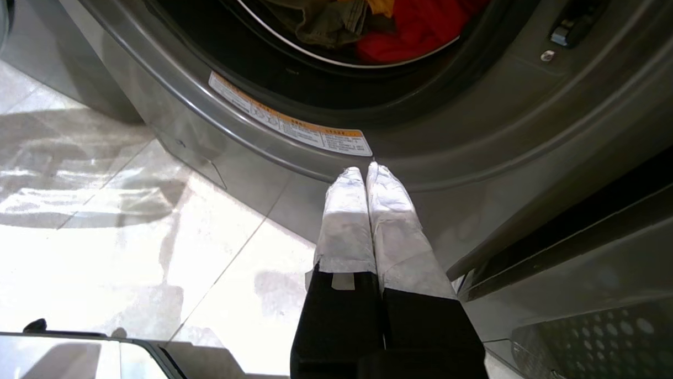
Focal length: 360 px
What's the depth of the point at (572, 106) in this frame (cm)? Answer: 23.2 cm
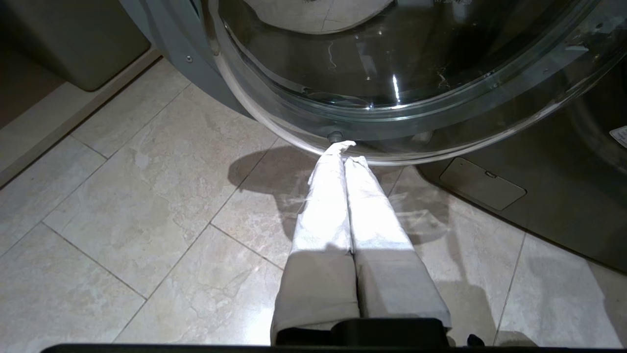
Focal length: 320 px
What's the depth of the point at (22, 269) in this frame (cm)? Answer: 70.3 cm
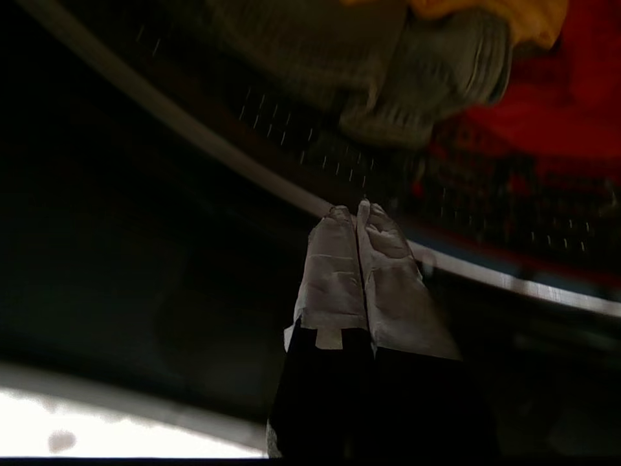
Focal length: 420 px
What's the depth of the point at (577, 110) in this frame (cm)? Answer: 28.5 cm
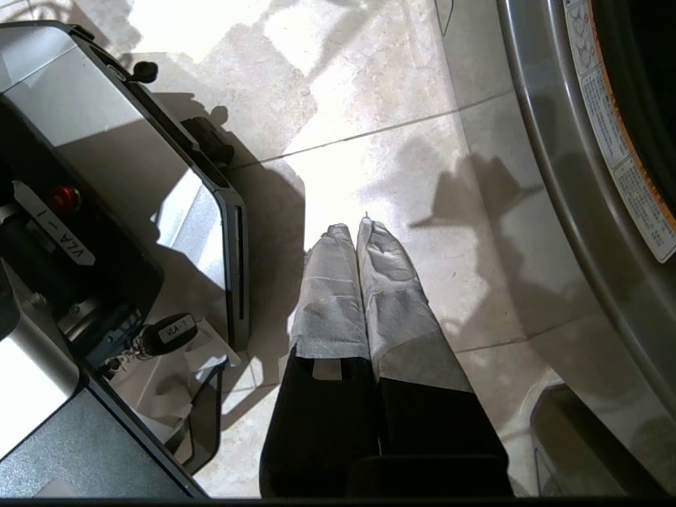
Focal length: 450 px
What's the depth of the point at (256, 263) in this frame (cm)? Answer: 67.3 cm
